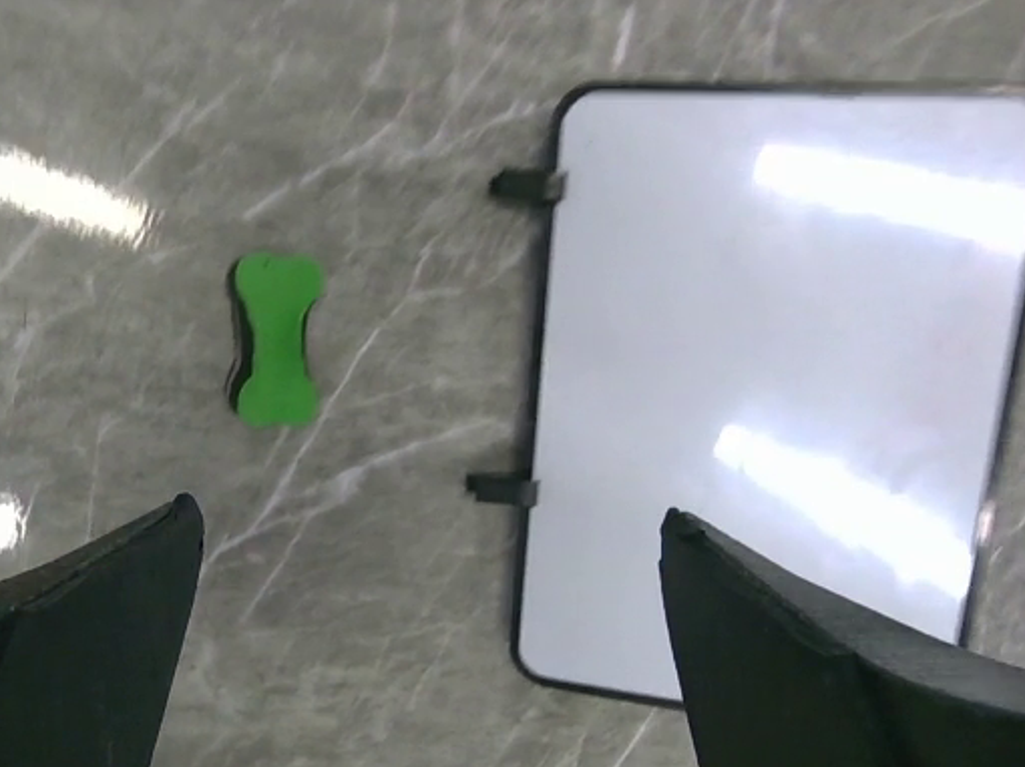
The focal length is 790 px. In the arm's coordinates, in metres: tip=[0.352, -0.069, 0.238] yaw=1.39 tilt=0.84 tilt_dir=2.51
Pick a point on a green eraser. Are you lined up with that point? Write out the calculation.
Green eraser: at (274, 290)
Where the gripper would land if it went straight down: (235, 404)
Error right in the image ≈ 0.017 m
Error up in the image ≈ 0.049 m
Image right, in the arm's axes = (cos(yaw), sin(yaw)) = (cos(1.39), sin(1.39)) = (0.180, 0.984)
Image up, in the arm's axes = (-sin(yaw), cos(yaw)) = (-0.984, 0.180)
Move = error right × image right + error up × image up = 0.017 × (0.180, 0.984) + 0.049 × (-0.984, 0.180) = (-0.045, 0.026) m
Target = tip + move = (0.352, -0.069) + (-0.045, 0.026) = (0.307, -0.043) m
Distance to move = √((-0.045)² + 0.026²) = 0.052 m
Lined up (within 0.02 m)? 0.052 ≥ 0.02, so no
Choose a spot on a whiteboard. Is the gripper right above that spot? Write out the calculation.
Whiteboard: at (788, 290)
Where the gripper would land if it went straight down: (235, 404)
Error right in the image ≈ 0.229 m
Error up in the image ≈ 0.052 m
Image right, in the arm's axes = (cos(yaw), sin(yaw)) = (cos(1.39), sin(1.39)) = (0.180, 0.984)
Image up, in the arm's axes = (-sin(yaw), cos(yaw)) = (-0.984, 0.180)
Move = error right × image right + error up × image up = 0.229 × (0.180, 0.984) + 0.052 × (-0.984, 0.180) = (-0.010, 0.235) m
Target = tip + move = (0.352, -0.069) + (-0.010, 0.235) = (0.342, 0.166) m
Distance to move = √((-0.010)² + 0.235²) = 0.235 m
Lined up (within 0.02 m)? 0.235 ≥ 0.02, so no
